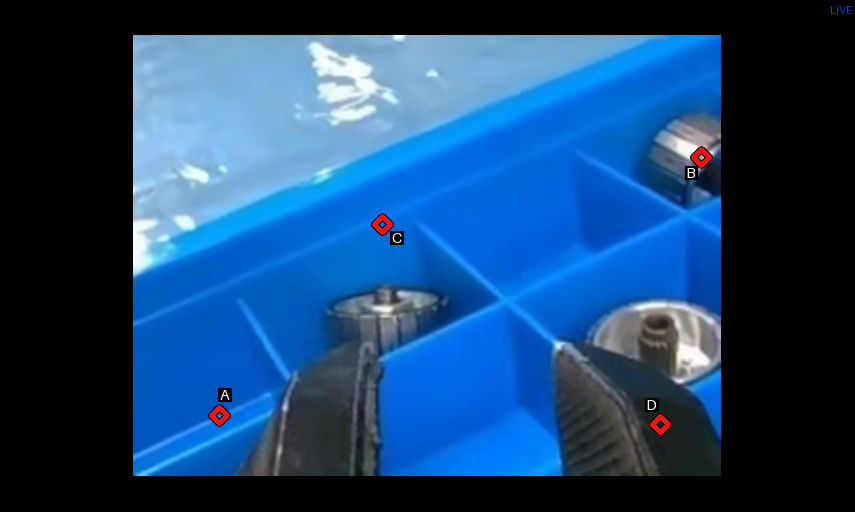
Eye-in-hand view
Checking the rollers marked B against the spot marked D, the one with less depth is the spot marked D.
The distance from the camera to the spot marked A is 239 mm.
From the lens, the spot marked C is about 244 mm away.
